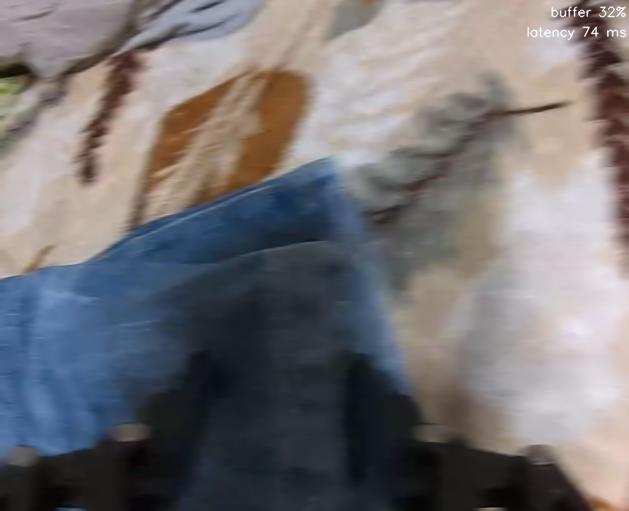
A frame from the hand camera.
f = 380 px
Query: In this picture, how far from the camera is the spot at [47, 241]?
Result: 8.1 inches.
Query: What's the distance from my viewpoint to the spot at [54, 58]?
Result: 8.9 inches.
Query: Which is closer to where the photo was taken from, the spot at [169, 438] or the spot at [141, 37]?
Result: The spot at [169, 438].
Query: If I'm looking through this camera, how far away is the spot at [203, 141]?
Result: 7.6 inches.
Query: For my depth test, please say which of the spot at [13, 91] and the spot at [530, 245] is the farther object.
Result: The spot at [13, 91].
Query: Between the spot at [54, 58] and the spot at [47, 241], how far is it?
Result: 6.4 inches.
